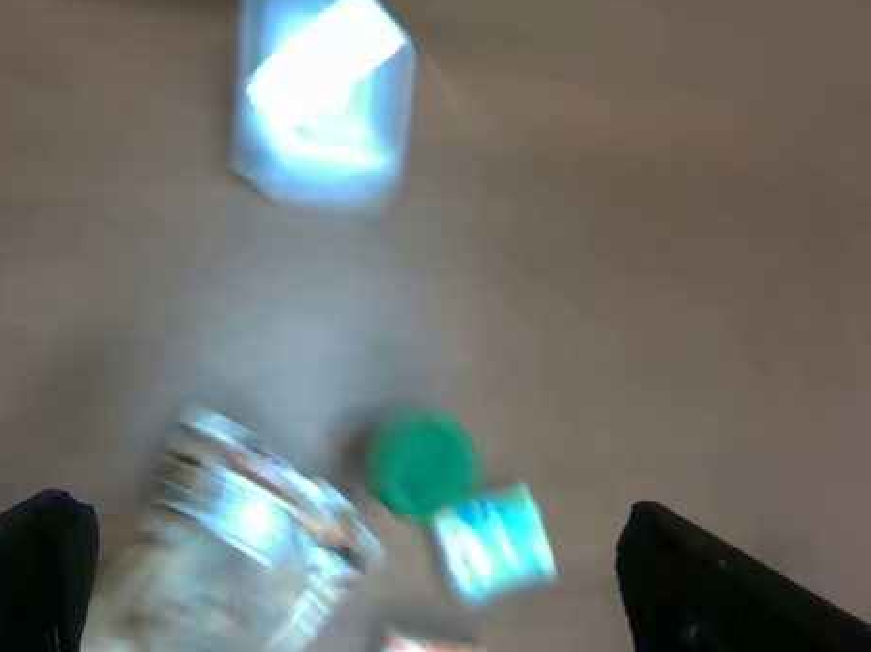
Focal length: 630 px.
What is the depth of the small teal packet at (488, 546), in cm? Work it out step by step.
Real size ≈ 7.5 cm
Endpoints: (443, 561), (542, 529)
Size in pixels = √((542 − 443)² + (561 − 529)²) = 104 px
Depth = focal length × real size ÷ size in pixels = 630 × 7.5 ÷ 104 = 45.4 cm
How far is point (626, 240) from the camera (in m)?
0.547
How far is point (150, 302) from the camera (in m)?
0.432
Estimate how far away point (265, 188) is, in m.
0.458
